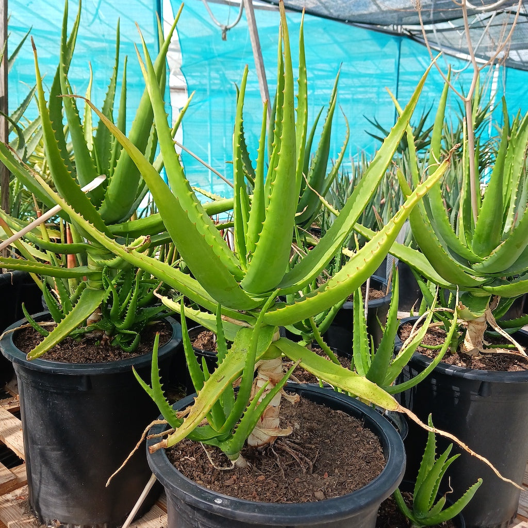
<question>Tell me the distance between the camera and the green aloe leaf @ (351, 205). Give it in cm.</question>
<answer>Roughly 97.6 centimeters</answer>
